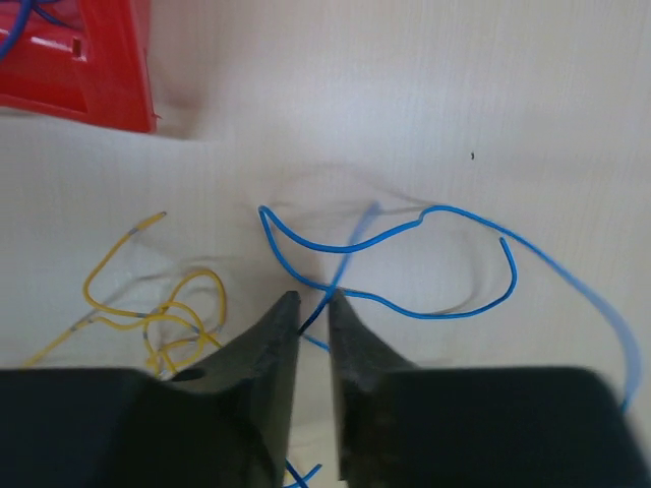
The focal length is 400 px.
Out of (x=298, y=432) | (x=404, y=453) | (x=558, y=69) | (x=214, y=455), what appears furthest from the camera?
(x=298, y=432)

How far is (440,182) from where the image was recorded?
0.539 feet

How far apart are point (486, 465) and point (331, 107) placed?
5.45 inches

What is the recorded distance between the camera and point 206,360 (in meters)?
0.084

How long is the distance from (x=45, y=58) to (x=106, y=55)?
0.016 m

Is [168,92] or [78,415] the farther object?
[168,92]

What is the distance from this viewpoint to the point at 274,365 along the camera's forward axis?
0.082 metres

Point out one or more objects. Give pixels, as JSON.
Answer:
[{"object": "blue cable", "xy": [437, 209]}]

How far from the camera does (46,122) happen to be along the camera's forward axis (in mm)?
134

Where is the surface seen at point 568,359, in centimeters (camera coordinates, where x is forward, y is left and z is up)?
(19.9, -12.1, -5.6)

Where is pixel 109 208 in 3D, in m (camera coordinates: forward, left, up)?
(0.145, 0.079, 0.014)

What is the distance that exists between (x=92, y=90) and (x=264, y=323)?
74 mm

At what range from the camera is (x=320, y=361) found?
17.5cm

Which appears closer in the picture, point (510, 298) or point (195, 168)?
point (195, 168)

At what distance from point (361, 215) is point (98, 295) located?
106 mm

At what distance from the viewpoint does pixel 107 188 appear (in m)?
0.143

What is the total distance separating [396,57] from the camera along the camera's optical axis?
149mm

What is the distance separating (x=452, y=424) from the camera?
3.1 cm
